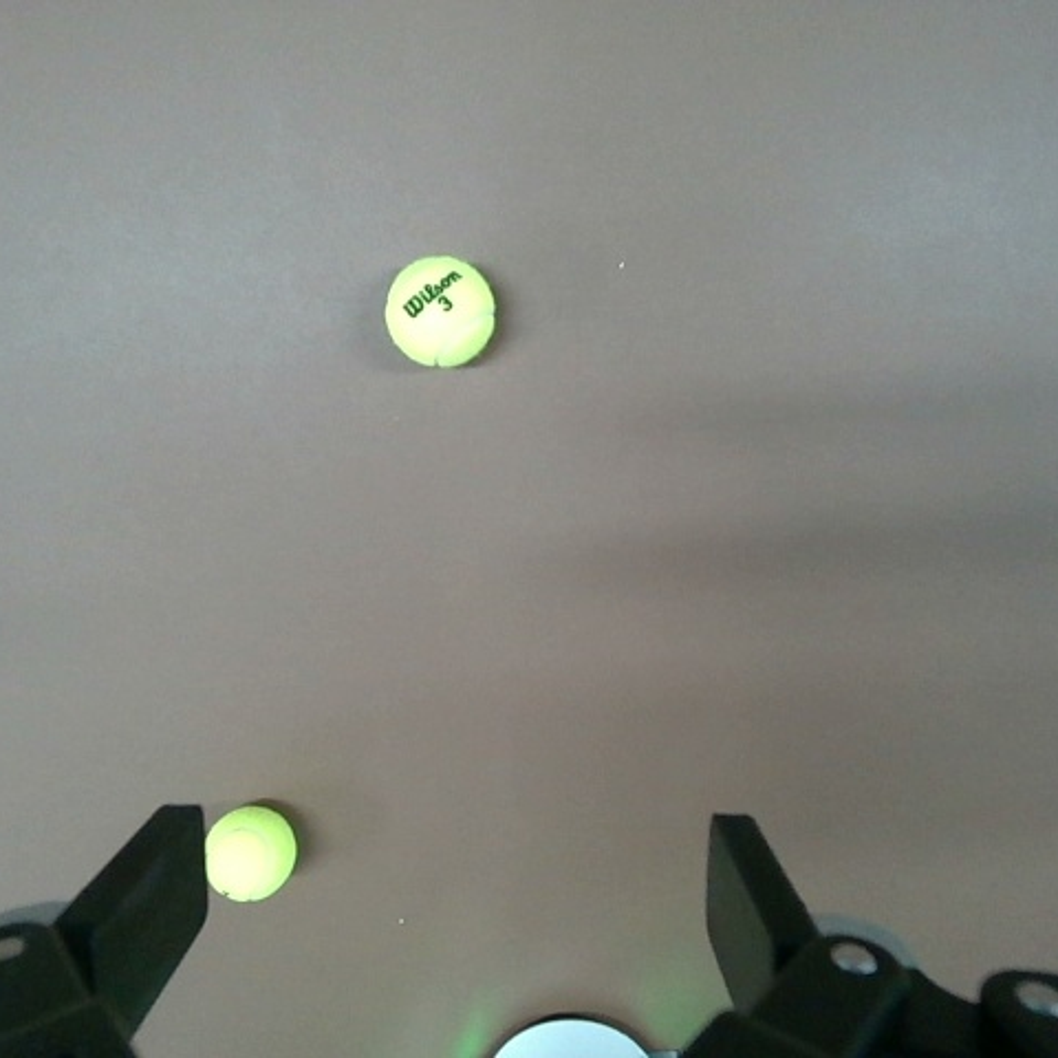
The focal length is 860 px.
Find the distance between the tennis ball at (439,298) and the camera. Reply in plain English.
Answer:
The range from the camera to the tennis ball at (439,298) is 516 mm.
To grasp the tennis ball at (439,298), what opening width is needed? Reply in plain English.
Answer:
The tennis ball at (439,298) is roughly 67 mm across.
